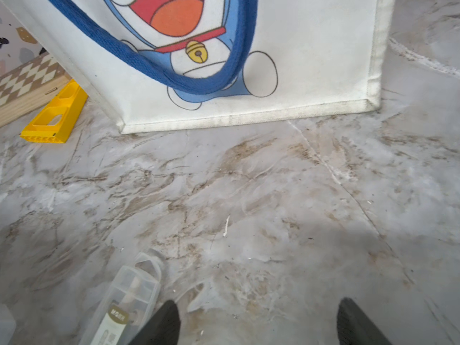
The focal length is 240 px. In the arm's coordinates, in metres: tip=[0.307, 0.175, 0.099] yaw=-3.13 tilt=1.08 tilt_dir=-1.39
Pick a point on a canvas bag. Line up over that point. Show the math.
Canvas bag: pixel (191, 45)
Going straight down, the gripper lands at: (296, 327)
Gap right in the image ≈ -0.057 m
Gap up in the image ≈ 0.187 m
Image right, in the arm's axes = (cos(yaw), sin(yaw)) = (cos(-3.13), sin(-3.13)) = (-1.000, -0.012)
Image up, in the arm's axes = (-sin(yaw), cos(yaw)) = (0.012, -1.000)
Move = gap right × image right + gap up × image up = -0.057 × (-1.000, -0.012) + 0.187 × (0.012, -1.000) = (0.059, -0.186) m
Target = tip + move = (0.307, 0.175) + (0.059, -0.186) = (0.366, -0.011) m
Length of the move = √(0.059² + (-0.186)²) = 0.195 m
Already lined up (within 0.02 m)? 0.195 ≥ 0.02, so no
